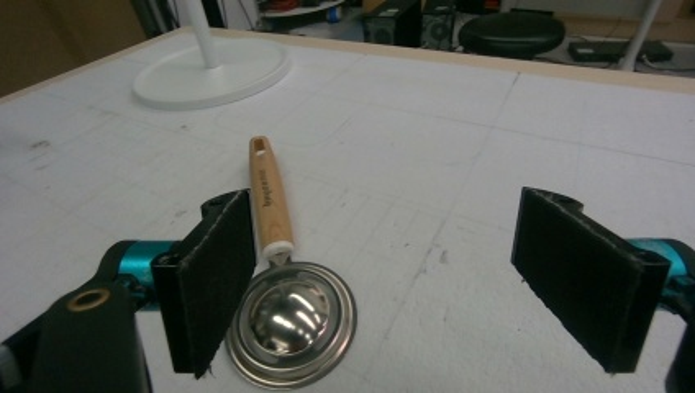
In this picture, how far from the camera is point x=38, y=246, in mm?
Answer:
Looks like 265 mm.
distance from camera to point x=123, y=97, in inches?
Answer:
About 18.1 in from the camera.
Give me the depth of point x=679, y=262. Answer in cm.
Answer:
It's roughly 6.9 cm from the lens.
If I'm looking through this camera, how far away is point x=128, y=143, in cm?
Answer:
36.8 cm from the camera.
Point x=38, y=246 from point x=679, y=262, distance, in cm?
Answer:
Somewhere around 35.5 cm.
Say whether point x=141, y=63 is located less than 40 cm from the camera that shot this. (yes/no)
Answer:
no
